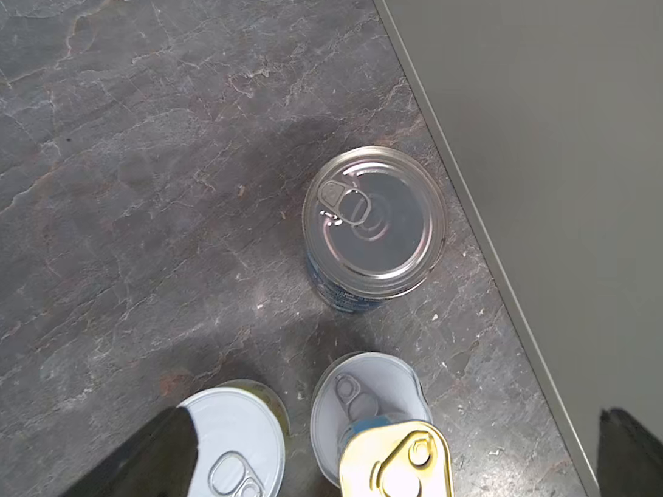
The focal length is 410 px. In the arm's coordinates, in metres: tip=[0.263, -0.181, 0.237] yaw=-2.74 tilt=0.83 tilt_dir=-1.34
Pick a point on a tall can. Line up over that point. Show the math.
Tall can: at (373, 205)
Going straight down, the gripper lands at: (336, 391)
Error right in the picture ≈ 0.015 m
Error up in the picture ≈ 0.096 m
Picture right, in the arm's axes = (cos(yaw), sin(yaw)) = (cos(-2.74), sin(-2.74)) = (-0.920, -0.391)
Picture up, in the arm's axes = (-sin(yaw), cos(yaw)) = (0.391, -0.920)
Move = error right * picture right + error up * picture up = 0.015 * (-0.920, -0.391) + 0.096 * (0.391, -0.920) = (0.024, -0.094) m
Target = tip + move = (0.263, -0.181) + (0.024, -0.094) = (0.287, -0.275) m
Length of the move = sqrt(0.024^2 + (-0.094)^2) = 0.097 m
Lined up before moving (within 0.02 m)? 0.097 >= 0.02, so no
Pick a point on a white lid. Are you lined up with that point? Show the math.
White lid: at (239, 468)
Going straight down, the gripper lands at: (336, 391)
Error right in the picture ≈ -0.053 m
Error up in the picture ≈ -0.037 m
Picture right, in the arm's axes = (cos(yaw), sin(yaw)) = (cos(-2.74), sin(-2.74)) = (-0.920, -0.391)
Picture up, in the arm's axes = (-sin(yaw), cos(yaw)) = (0.391, -0.920)
Move = error right * picture right + error up * picture up = -0.053 * (-0.920, -0.391) + (-0.037) * (0.391, -0.920) = (0.034, 0.055) m
Target = tip + move = (0.263, -0.181) + (0.034, 0.055) = (0.297, -0.126) m
Length of the move = sqrt(0.034^2 + 0.055^2) = 0.065 m
Lined up (within 0.02 m)? 0.065 >= 0.02, so no
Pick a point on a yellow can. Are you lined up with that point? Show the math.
Yellow can: at (393, 466)
Going straight down, the gripper lands at: (336, 391)
Error right in the picture ≈ 0.026 m
Error up in the picture ≈ -0.029 m
Picture right, in the arm's axes = (cos(yaw), sin(yaw)) = (cos(-2.74), sin(-2.74)) = (-0.920, -0.391)
Picture up, in the arm's axes = (-sin(yaw), cos(yaw)) = (0.391, -0.920)
Move = error right * picture right + error up * picture up = 0.026 * (-0.920, -0.391) + (-0.029) * (0.391, -0.920) = (-0.035, 0.017) m
Target = tip + move = (0.263, -0.181) + (-0.035, 0.017) = (0.228, -0.164) m
Length of the move = sqrt((-0.035)^2 + 0.017^2) = 0.039 m
Lined up (within 0.02 m)? 0.039 >= 0.02, so no
